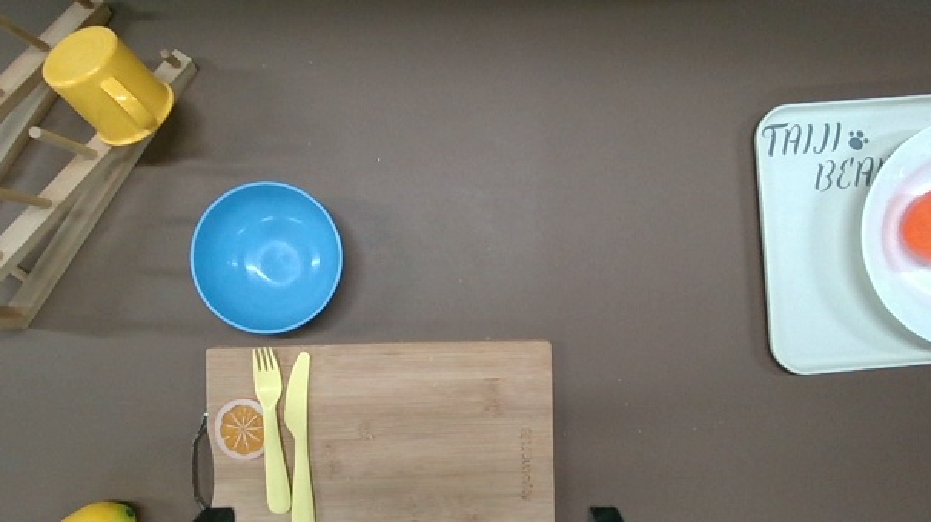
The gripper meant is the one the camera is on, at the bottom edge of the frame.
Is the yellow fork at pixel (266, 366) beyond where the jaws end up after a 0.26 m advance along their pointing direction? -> yep
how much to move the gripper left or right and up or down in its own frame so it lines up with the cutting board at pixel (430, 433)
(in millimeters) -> left by 9 mm / down by 105 mm
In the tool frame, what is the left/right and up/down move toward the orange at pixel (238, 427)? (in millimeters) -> left by 191 mm / down by 98 mm
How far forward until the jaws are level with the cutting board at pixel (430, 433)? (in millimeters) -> 395 mm
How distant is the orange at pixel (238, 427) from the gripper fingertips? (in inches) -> 17.6 in
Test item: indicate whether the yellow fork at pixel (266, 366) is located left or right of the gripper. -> left
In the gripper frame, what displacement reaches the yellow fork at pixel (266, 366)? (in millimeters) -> left by 164 mm / down by 40 mm / forward by 396 mm
